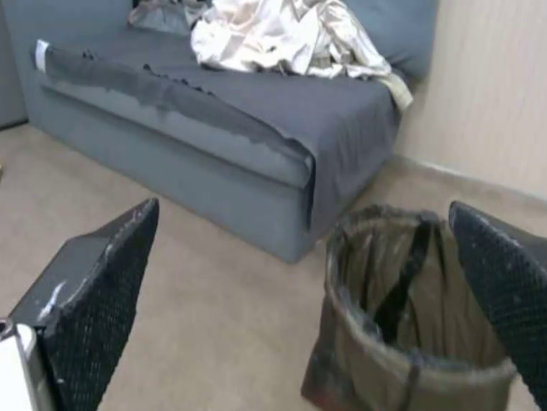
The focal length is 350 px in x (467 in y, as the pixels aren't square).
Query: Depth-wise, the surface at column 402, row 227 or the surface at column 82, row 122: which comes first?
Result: the surface at column 402, row 227
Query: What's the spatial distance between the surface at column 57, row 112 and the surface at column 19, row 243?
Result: approximately 586 millimetres
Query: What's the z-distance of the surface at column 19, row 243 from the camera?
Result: approximately 876 millimetres
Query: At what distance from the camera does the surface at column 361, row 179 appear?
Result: approximately 986 millimetres
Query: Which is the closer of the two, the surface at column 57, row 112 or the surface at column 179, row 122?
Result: the surface at column 179, row 122
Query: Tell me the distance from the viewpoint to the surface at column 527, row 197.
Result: approximately 1210 millimetres
